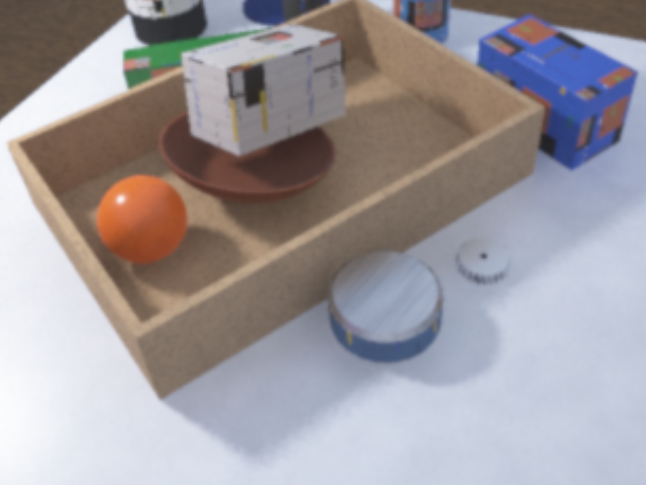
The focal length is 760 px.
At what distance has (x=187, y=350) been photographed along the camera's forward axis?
1.767 feet

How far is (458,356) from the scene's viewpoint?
1.847ft

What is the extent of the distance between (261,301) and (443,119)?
0.982 ft

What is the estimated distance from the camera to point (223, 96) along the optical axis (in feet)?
2.034

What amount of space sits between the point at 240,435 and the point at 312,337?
0.093 meters

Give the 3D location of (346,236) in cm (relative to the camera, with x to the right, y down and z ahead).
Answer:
(1.7, -0.5, 57.3)

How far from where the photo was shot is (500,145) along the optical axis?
2.062 ft

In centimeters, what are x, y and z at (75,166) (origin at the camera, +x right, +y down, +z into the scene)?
(-22.8, -7.1, 69.7)

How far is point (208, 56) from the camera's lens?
0.633 metres

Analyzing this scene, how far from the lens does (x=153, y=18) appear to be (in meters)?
0.846

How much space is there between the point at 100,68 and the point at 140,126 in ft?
0.598

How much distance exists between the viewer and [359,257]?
0.588 meters

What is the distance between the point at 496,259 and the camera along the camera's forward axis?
2.002ft

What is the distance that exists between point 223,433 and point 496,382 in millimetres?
194
